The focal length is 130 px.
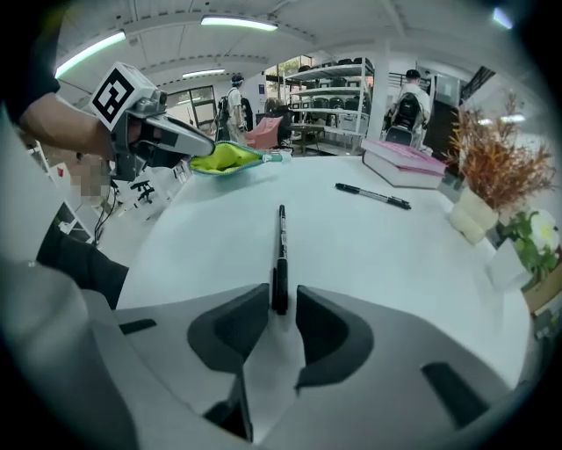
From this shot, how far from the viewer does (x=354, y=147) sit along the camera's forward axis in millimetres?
2108

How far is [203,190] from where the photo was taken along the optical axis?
26.0cm

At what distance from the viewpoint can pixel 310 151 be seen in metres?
2.947

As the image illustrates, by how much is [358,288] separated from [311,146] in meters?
3.274

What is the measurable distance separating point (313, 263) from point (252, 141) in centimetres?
269.7

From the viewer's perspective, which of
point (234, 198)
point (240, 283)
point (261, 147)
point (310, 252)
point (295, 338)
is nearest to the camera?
point (295, 338)

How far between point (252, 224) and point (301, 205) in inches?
3.24

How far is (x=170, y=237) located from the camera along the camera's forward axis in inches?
6.26

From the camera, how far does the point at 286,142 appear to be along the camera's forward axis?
2.965m

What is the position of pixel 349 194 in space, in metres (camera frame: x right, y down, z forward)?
(0.123, -0.052, 0.227)

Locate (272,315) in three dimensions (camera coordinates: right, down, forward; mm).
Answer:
(-9, 76, 96)

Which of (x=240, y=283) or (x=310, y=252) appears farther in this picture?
(x=310, y=252)

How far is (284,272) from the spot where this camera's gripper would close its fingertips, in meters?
0.015

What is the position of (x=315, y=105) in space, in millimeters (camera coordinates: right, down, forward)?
(697, -2516, 2269)

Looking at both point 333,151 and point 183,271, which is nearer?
point 183,271

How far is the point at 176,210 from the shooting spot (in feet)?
0.687

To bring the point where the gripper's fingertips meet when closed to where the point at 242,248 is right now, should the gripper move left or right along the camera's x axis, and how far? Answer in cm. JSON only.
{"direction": "left", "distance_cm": 3.9}

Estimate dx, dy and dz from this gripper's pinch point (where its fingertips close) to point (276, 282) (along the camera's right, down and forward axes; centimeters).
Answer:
(0.1, 0.1, 0.8)

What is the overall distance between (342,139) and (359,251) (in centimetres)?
353.6

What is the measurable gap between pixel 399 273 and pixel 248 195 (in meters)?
0.248

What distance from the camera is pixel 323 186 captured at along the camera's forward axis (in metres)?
0.250

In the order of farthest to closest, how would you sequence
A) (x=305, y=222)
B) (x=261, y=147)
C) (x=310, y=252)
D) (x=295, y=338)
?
(x=261, y=147) > (x=305, y=222) > (x=310, y=252) > (x=295, y=338)

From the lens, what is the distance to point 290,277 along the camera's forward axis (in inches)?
4.79

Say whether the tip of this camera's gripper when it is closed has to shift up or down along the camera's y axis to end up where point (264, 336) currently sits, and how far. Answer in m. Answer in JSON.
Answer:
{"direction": "down", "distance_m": 0.035}

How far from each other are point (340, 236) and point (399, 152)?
0.262 metres

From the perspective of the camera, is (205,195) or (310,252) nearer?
(310,252)

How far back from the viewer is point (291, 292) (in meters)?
0.111
